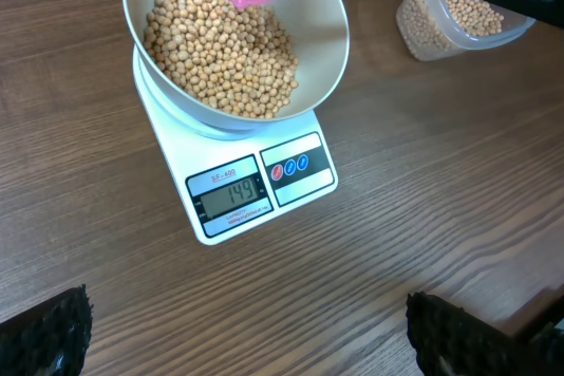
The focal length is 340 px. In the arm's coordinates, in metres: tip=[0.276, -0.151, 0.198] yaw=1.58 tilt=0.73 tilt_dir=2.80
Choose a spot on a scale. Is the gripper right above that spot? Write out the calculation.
Scale: at (284, 192)
Spot straight below the gripper: (181, 276)
Offset right in the picture ~ 0.089 m
Offset up in the picture ~ 0.077 m
Picture right, in the arm's axes = (cos(yaw), sin(yaw)) = (cos(1.58), sin(1.58)) = (-0.009, 1.000)
Picture up, in the arm's axes = (-sin(yaw), cos(yaw)) = (-1.000, -0.009)
Move = offset right * picture right + offset up * picture up = 0.089 * (-0.009, 1.000) + 0.077 * (-1.000, -0.009) = (-0.078, 0.088) m
Goal = tip + move = (0.276, -0.151) + (-0.078, 0.088) = (0.198, -0.063) m
Length of the move = sqrt((-0.078)**2 + 0.088**2) = 0.118 m
Lined up (within 0.02 m)? 0.118 >= 0.02, so no
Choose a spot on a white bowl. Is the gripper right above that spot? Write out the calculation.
White bowl: at (324, 70)
Spot straight below the gripper: (181, 276)
Offset right in the picture ~ 0.096 m
Offset up in the picture ~ 0.165 m
Picture right, in the arm's axes = (cos(yaw), sin(yaw)) = (cos(1.58), sin(1.58)) = (-0.009, 1.000)
Picture up, in the arm's axes = (-sin(yaw), cos(yaw)) = (-1.000, -0.009)
Move = offset right * picture right + offset up * picture up = 0.096 * (-0.009, 1.000) + 0.165 * (-1.000, -0.009) = (-0.166, 0.095) m
Goal = tip + move = (0.276, -0.151) + (-0.166, 0.095) = (0.110, -0.056) m
Length of the move = sqrt((-0.166)**2 + 0.095**2) = 0.191 m
Lined up (within 0.02 m)? 0.191 >= 0.02, so no
